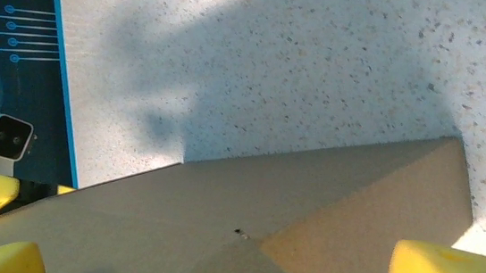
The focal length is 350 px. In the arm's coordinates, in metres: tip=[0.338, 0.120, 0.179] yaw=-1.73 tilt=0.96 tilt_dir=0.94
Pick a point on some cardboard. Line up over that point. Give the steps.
Cardboard: at (327, 193)
Going straight down, the gripper lands at: (215, 259)
Error right in the image ≈ -0.004 m
Error up in the image ≈ 0.007 m
Image right, in the arm's axes = (cos(yaw), sin(yaw)) = (cos(-1.73), sin(-1.73)) = (-0.159, -0.987)
Image up, in the arm's axes = (-sin(yaw), cos(yaw)) = (0.987, -0.159)
Move = error right × image right + error up × image up = -0.004 × (-0.159, -0.987) + 0.007 × (0.987, -0.159) = (0.008, 0.003) m
New position = tip + move = (0.338, 0.120) + (0.008, 0.003) = (0.346, 0.123) m
Length of the move = √(0.008² + 0.003²) = 0.009 m
Lined up before moving (within 0.02 m)? 0.009 < 0.02, so yes
